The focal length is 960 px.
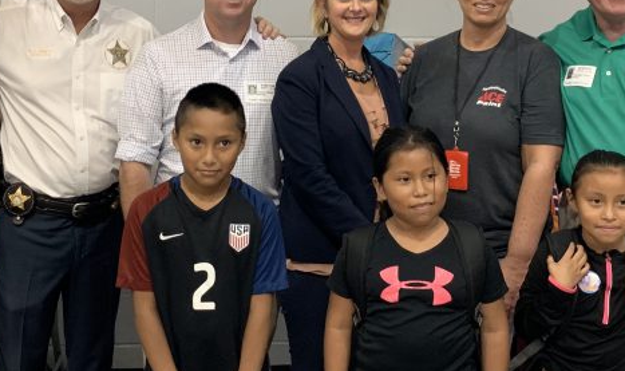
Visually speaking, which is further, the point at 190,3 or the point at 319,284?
the point at 190,3

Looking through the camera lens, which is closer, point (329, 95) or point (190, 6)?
point (329, 95)

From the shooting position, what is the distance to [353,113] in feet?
7.73

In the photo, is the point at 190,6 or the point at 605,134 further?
the point at 190,6

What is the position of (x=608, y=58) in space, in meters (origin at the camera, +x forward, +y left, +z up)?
(2.42, -0.74, 0.32)

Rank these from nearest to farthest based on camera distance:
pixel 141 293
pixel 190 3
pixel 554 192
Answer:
pixel 141 293 < pixel 554 192 < pixel 190 3

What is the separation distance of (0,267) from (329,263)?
88 centimetres

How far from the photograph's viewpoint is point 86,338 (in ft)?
8.77

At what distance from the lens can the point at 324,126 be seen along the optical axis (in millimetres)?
2355

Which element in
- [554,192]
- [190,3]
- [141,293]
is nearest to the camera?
[141,293]

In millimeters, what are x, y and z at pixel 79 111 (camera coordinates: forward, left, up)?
(2511, 603, 190)

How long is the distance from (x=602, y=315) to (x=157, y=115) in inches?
46.6

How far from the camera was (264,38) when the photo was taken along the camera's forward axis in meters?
2.57

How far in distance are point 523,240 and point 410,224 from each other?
1.43 ft

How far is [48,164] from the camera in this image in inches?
98.9

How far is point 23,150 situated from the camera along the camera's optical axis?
2530 millimetres

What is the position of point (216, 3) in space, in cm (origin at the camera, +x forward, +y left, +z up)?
(243, 24, 46)

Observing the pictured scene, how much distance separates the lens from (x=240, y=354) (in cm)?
217

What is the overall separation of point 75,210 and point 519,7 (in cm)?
202

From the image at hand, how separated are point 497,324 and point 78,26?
1.34m

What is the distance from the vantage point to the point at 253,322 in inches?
84.1

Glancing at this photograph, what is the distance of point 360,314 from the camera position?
2099 mm

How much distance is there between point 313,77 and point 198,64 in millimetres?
307
